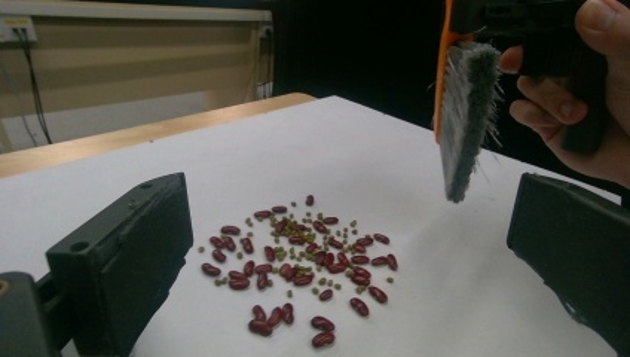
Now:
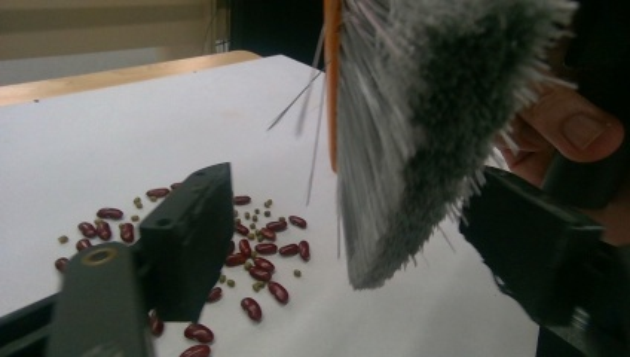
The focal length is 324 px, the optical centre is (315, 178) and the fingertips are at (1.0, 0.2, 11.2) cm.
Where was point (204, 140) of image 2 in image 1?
[288, 171]
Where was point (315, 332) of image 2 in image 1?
[414, 327]
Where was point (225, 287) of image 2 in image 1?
[334, 290]
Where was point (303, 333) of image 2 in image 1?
[405, 328]
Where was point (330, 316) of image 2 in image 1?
[424, 314]
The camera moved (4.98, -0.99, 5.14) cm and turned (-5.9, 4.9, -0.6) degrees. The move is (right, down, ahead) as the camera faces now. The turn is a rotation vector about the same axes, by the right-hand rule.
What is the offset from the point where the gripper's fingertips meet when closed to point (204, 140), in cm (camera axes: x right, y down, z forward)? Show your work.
Match in image 1: (288, 171)
Lens distortion: small
Corrected for the turn = (288, 171) rotated by (5.9, -4.9, 0.6) degrees = (260, 137)
Parallax in x = 260 − 204 = 56 px
Pixels from centre = 260 − 315 = -55 px
Depth = (focal length × move right − pixels from centre × move ahead) ÷ parallax = (324 × 4.98 − (-55) × 5.14) ÷ 56 = (1613.52 − (-282.7)) ÷ 56 = 1896.22 ÷ 56 = 33.9 cm
Right of the camera = (x − centre x) × depth ÷ focal length = (204 − 315) × 33.9 ÷ 324 = -11.6 cm
Down from the camera = (y − centre y) × depth ÷ focal length = (140 − 178) × 33.9 ÷ 324 = -4.0 cm
Offset = (right, down, depth) − fingertips = (-11.6, -4.0, 33.9) − (1.0, 0.2, 11.2) = (-12.6, -4.2, 22.7) cm
Between the fingers? no
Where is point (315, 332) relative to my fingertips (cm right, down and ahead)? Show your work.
Match in image 1: (414, 327)
Lens distortion: small
Corrected for the turn = (414, 327) rotated by (5.9, -4.9, 0.6) degrees = (380, 286)
Parallax in x = 380 − 315 = 65 px
Pixels from centre = 380 − 315 = 65 px
Depth = (focal length × move right − pixels from centre × move ahead) ÷ parallax = (324 × 4.98 − 65 × 5.14) ÷ 65 = (1613.52 − 334.1) ÷ 65 = 1279.42 ÷ 65 = 19.7 cm
Right of the camera = (x − centre x) × depth ÷ focal length = (315 − 315) × 19.7 ÷ 324 = 0.0 cm
Down from the camera = (y − centre y) × depth ÷ focal length = (332 − 178) × 19.7 ÷ 324 = 9.4 cm
Offset = (right, down, depth) − fingertips = (0.0, 9.4, 19.7) − (1.0, 0.2, 11.2) = (-1.0, 9.2, 8.5) cm
Between the fingers? no
